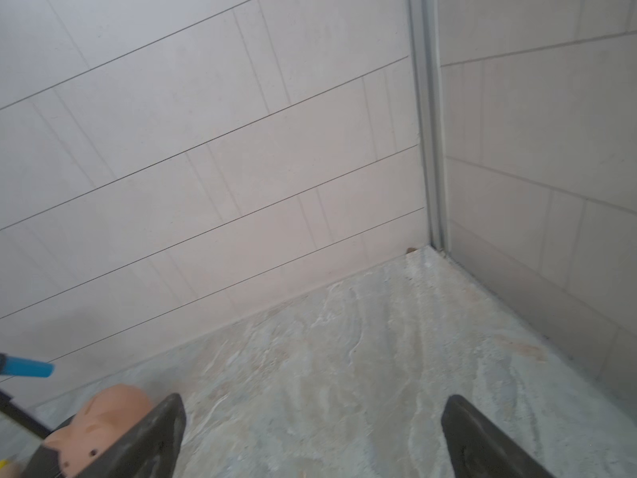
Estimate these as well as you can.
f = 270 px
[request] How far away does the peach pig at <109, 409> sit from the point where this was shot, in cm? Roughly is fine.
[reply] 38
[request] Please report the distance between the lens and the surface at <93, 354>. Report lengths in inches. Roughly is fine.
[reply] 22
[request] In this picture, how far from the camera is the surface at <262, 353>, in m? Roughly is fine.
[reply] 0.49
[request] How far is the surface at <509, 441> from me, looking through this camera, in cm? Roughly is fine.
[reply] 7
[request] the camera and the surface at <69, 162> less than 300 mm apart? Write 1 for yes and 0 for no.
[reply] 0
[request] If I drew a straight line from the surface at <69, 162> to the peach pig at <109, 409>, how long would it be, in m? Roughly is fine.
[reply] 0.37
